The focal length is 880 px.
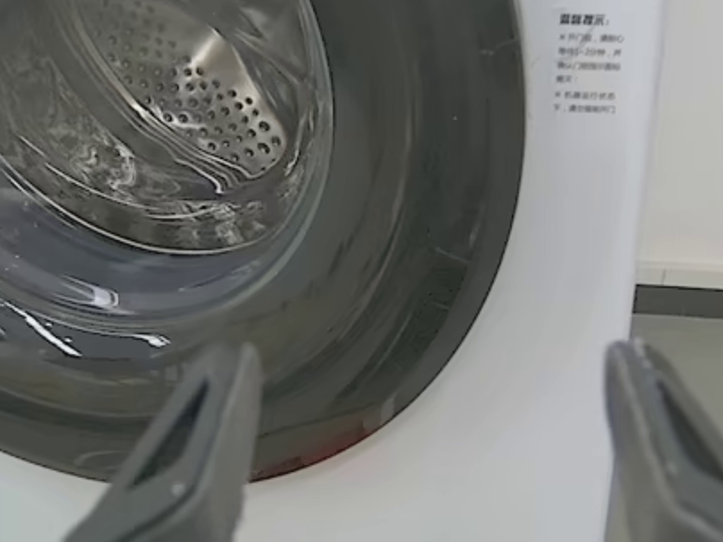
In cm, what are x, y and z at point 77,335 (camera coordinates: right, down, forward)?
(-17.8, 4.1, 56.5)

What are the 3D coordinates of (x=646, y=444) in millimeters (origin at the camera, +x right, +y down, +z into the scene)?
(30, 19, 92)

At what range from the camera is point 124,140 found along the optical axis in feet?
1.834

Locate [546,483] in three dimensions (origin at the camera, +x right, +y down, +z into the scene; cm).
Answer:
(11.4, 13.2, 53.8)

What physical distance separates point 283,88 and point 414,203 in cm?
12.4

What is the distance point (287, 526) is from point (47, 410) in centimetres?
17.7

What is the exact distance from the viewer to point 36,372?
1.830ft

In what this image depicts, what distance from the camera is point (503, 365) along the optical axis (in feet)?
1.645

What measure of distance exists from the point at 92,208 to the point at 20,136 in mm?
61

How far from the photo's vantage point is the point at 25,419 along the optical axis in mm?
569

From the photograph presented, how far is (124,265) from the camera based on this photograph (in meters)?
0.592

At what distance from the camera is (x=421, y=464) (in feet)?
1.815

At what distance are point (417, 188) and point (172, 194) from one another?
20.4cm

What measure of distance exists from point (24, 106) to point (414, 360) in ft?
0.968

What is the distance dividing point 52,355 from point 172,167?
13.9 centimetres

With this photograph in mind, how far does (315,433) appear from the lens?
0.504 meters

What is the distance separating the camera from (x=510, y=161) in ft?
1.306

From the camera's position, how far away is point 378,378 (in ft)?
1.564
